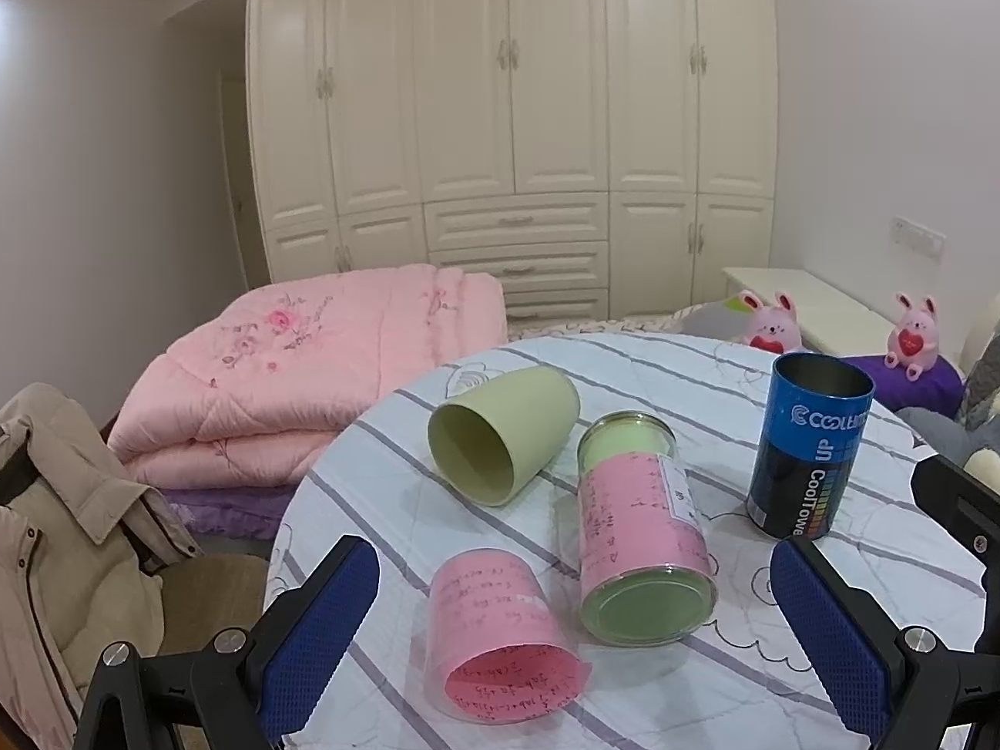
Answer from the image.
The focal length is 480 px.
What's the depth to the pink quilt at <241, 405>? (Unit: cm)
It's 74.7 centimeters away.
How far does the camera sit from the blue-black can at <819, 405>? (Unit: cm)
That's 23.2 centimeters.
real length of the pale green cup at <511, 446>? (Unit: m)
It measures roughly 0.116 meters.
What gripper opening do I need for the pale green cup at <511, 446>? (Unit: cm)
The pale green cup at <511, 446>: about 7.1 centimeters.
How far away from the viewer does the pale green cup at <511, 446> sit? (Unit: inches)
11.5 inches, roughly.
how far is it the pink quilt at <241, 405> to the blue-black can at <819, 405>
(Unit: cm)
Approximately 91.8 centimeters.
